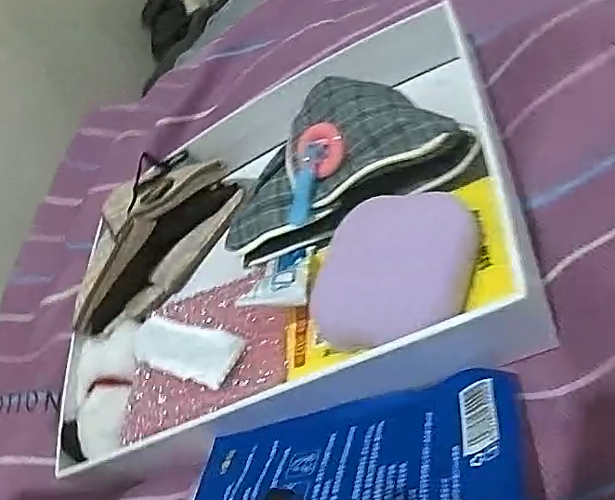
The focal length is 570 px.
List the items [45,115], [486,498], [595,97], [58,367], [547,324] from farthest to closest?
[45,115] > [58,367] > [595,97] > [547,324] > [486,498]

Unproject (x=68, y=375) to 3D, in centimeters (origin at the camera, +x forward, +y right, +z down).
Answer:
(31.4, -14.6, 6.5)

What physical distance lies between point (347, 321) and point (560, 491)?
0.093 m

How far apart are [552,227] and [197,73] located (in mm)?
325

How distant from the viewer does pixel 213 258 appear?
33.5cm

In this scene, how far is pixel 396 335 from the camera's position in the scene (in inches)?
7.23

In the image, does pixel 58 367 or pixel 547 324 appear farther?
pixel 58 367

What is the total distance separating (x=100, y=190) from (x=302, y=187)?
0.239 m

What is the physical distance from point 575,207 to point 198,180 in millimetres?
210

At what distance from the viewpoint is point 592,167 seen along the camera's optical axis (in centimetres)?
19.9

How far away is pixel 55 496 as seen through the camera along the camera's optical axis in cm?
29.8

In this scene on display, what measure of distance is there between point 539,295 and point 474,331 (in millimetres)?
25

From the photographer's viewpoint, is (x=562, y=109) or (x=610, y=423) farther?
(x=562, y=109)

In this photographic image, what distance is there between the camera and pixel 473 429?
0.160m

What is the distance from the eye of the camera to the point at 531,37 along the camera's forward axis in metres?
0.247

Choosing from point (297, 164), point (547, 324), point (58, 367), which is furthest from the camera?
point (58, 367)

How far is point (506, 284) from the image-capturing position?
17.6cm

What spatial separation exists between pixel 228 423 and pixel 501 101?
0.607 feet

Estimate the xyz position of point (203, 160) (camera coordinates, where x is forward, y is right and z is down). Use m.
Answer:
(0.362, -0.068, -0.058)

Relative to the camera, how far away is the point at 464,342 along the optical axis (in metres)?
0.171

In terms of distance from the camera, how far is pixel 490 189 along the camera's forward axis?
0.206m

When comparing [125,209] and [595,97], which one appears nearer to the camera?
[595,97]

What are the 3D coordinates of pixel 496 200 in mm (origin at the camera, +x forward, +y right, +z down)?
(181, 61, -17)
